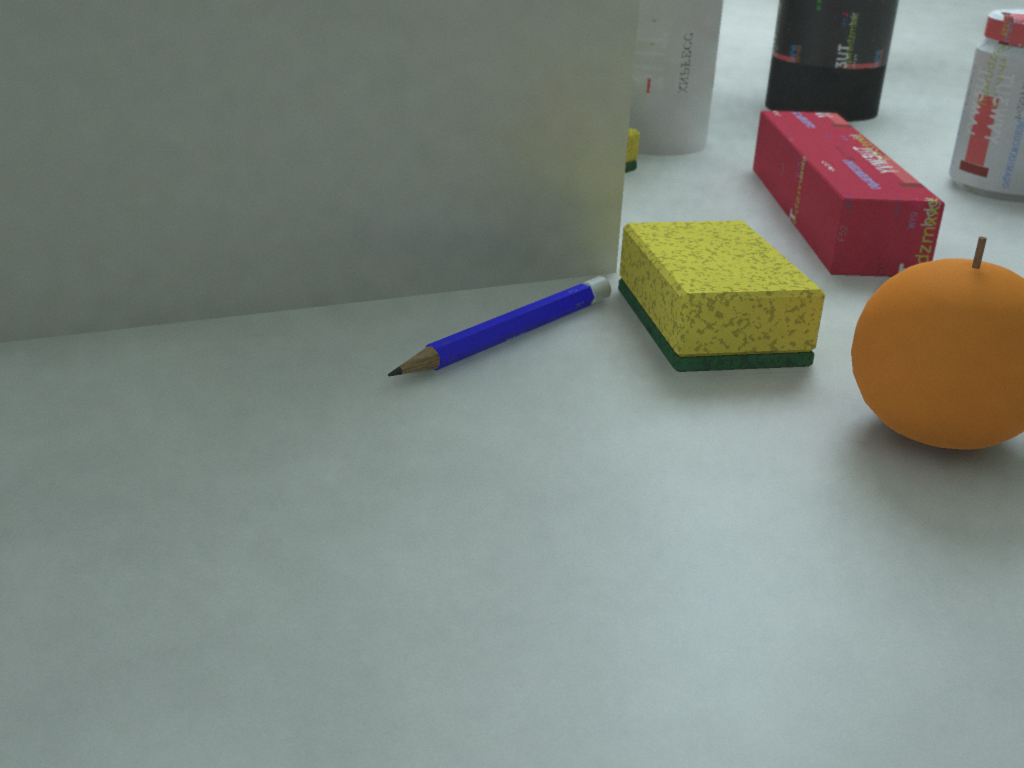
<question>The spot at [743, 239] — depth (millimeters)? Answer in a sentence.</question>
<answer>The camera depth at the spot at [743, 239] is 468 millimetres.</answer>
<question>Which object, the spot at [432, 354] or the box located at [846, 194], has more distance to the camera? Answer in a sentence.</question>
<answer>Depth comparison of the spot at [432, 354] and the box located at [846, 194]: the farther is the box located at [846, 194].</answer>
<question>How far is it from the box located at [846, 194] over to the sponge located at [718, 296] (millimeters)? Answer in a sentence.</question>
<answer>The box located at [846, 194] and the sponge located at [718, 296] sit about 144 millimetres from each other.</answer>
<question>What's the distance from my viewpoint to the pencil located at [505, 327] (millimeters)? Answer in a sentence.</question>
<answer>In camera coordinates, the pencil located at [505, 327] has a depth of 435 millimetres.</answer>
